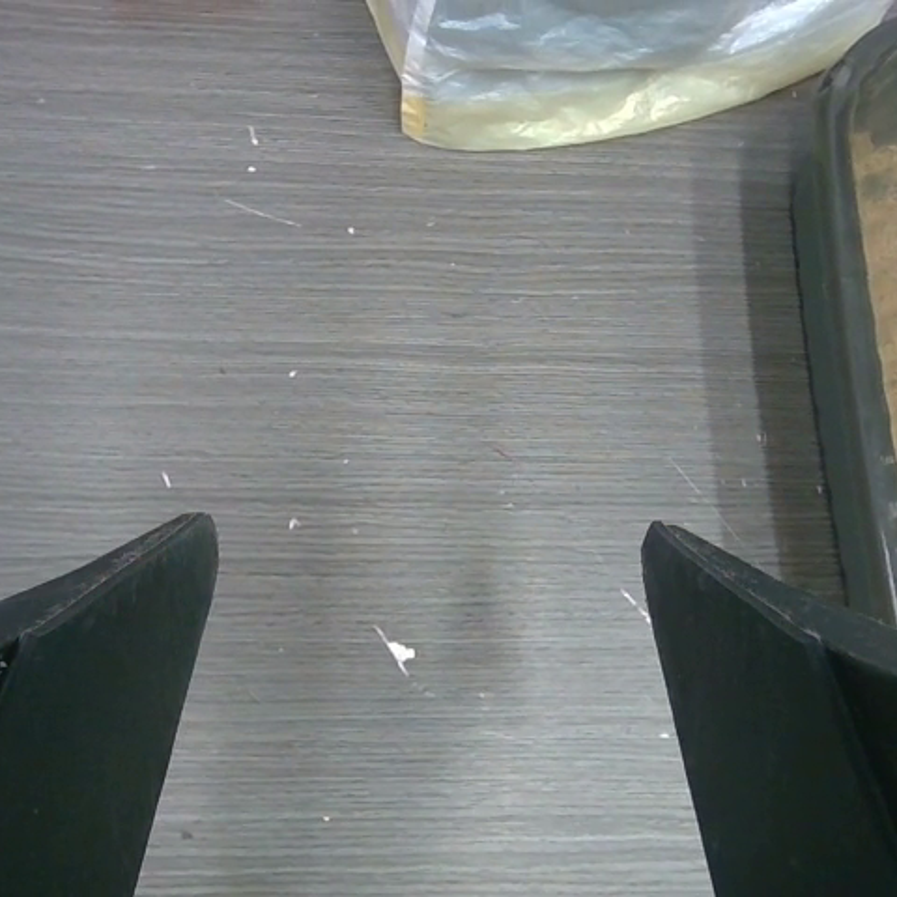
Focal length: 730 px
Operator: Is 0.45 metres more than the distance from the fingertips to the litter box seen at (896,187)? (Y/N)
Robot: Y
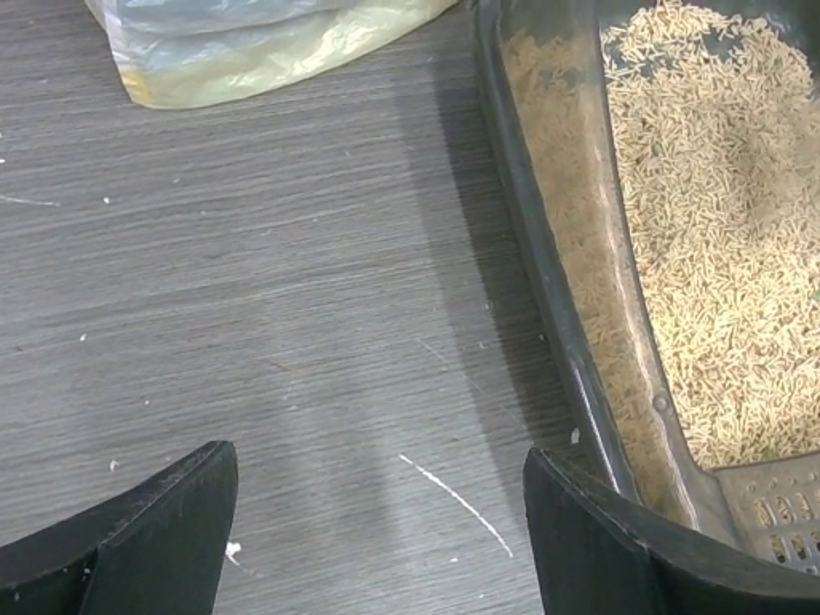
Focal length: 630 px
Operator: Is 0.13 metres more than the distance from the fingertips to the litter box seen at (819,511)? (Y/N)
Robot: N
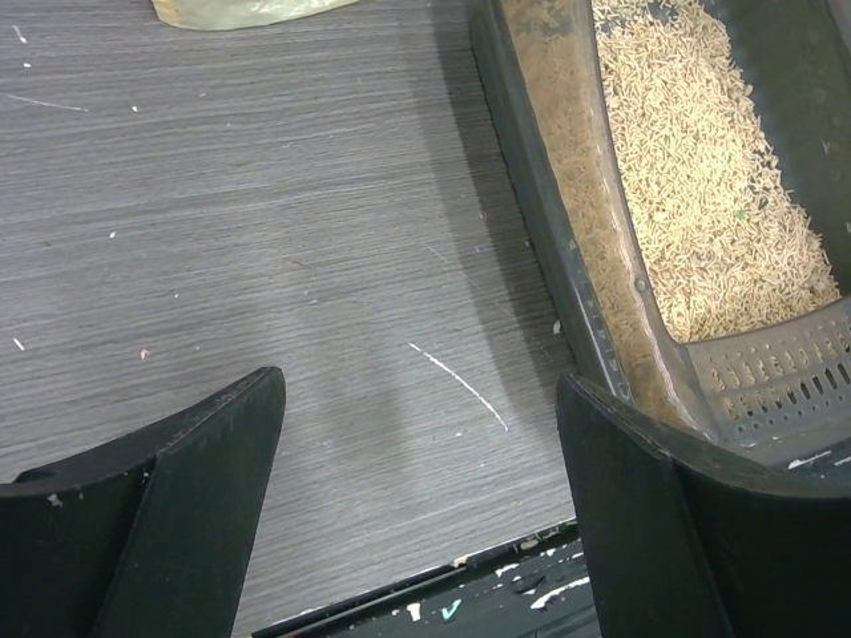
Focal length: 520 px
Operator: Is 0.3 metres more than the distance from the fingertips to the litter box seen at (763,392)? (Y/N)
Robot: Y
